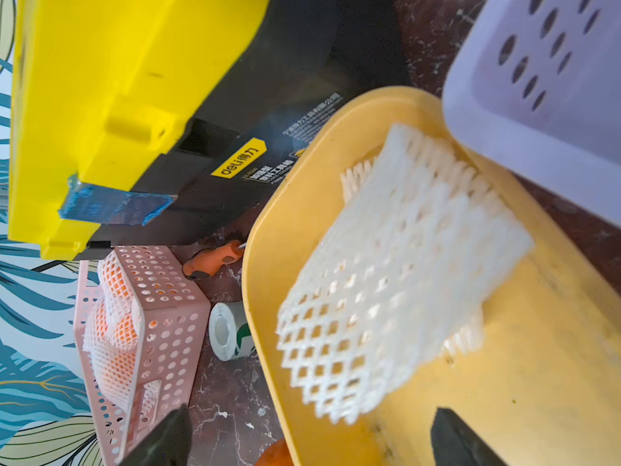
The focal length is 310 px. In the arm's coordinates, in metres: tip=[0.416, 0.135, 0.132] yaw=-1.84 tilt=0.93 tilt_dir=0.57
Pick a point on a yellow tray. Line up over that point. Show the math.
Yellow tray: at (574, 393)
Where the gripper would land: (452, 360)
Offset right in the picture ≈ 0.053 m
Offset up in the picture ≈ -0.005 m
Picture right, in the arm's axes = (cos(yaw), sin(yaw)) = (cos(-1.84), sin(-1.84)) = (-0.266, -0.964)
Picture up, in the arm's axes = (-sin(yaw), cos(yaw)) = (0.964, -0.266)
Move = offset right × picture right + offset up × picture up = 0.053 × (-0.266, -0.964) + (-0.005) × (0.964, -0.266) = (-0.019, -0.050) m
New position = tip + move = (0.416, 0.135) + (-0.019, -0.050) = (0.397, 0.085) m
Distance to move = √((-0.019)² + (-0.050)²) = 0.053 m
Lined up to begin with (within 0.02 m)? 0.053 ≥ 0.02, so no
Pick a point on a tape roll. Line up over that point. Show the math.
Tape roll: at (232, 341)
Where the gripper would land: (452, 360)
Offset right in the picture ≈ -0.197 m
Offset up in the picture ≈ -0.014 m, after correcting for the viewing angle (in raw pixels, the point is above the landing spot)
Picture right, in the arm's axes = (cos(yaw), sin(yaw)) = (cos(-1.84), sin(-1.84)) = (-0.266, -0.964)
Picture up, in the arm's axes = (-sin(yaw), cos(yaw)) = (0.964, -0.266)
Move = offset right × picture right + offset up × picture up = -0.197 × (-0.266, -0.964) + (-0.014) × (0.964, -0.266) = (0.039, 0.194) m
New position = tip + move = (0.416, 0.135) + (0.039, 0.194) = (0.455, 0.329) m
Distance to move = √(0.039² + 0.194²) = 0.198 m
Lined up to begin with (within 0.02 m)? 0.198 ≥ 0.02, so no
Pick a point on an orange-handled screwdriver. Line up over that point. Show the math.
Orange-handled screwdriver: at (211, 259)
Where the gripper would land: (452, 360)
Offset right in the picture ≈ -0.242 m
Offset up in the picture ≈ 0.062 m
Picture right, in the arm's axes = (cos(yaw), sin(yaw)) = (cos(-1.84), sin(-1.84)) = (-0.266, -0.964)
Picture up, in the arm's axes = (-sin(yaw), cos(yaw)) = (0.964, -0.266)
Move = offset right × picture right + offset up × picture up = -0.242 × (-0.266, -0.964) + 0.062 × (0.964, -0.266) = (0.124, 0.217) m
New position = tip + move = (0.416, 0.135) + (0.124, 0.217) = (0.540, 0.352) m
Distance to move = √(0.124² + 0.217²) = 0.250 m
Lined up to begin with (within 0.02 m)? 0.250 ≥ 0.02, so no
